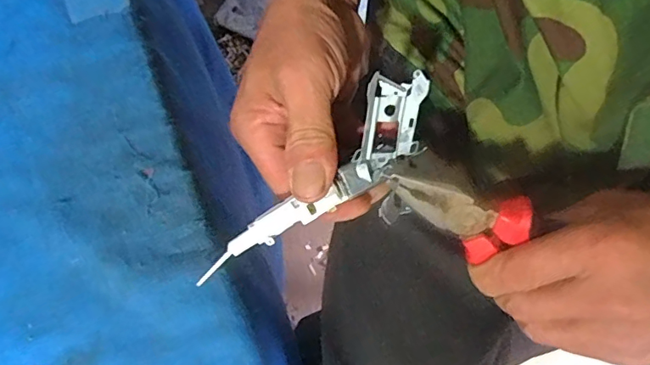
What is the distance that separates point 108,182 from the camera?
31.3cm

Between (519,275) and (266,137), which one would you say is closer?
(519,275)

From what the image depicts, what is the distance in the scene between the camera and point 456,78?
343mm

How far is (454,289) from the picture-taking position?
12.57 inches

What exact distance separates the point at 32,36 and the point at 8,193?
111mm

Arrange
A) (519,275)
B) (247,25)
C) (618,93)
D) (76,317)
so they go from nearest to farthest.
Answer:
1. (519,275)
2. (618,93)
3. (76,317)
4. (247,25)

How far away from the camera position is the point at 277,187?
27.1 cm

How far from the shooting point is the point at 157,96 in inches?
12.97

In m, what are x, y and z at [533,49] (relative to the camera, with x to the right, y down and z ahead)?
(0.132, -0.084, 0.315)

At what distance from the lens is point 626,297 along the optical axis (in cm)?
21.8

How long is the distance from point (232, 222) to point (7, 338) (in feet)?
0.484

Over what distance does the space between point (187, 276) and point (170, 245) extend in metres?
0.022

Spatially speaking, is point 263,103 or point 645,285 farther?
point 263,103

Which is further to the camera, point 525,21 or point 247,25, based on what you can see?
point 247,25

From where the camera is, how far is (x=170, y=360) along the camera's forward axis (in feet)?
0.964

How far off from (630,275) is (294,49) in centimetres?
18.4

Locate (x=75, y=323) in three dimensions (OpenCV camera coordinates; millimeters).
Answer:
(-148, 84, 296)

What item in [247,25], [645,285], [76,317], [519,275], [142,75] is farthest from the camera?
[247,25]

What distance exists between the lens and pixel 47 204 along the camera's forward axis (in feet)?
1.019

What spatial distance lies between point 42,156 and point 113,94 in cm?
6.0

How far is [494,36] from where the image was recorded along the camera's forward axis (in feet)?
1.064

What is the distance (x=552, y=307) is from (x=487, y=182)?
4.23 inches

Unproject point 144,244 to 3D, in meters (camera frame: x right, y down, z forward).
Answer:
(-0.110, 0.038, 0.304)
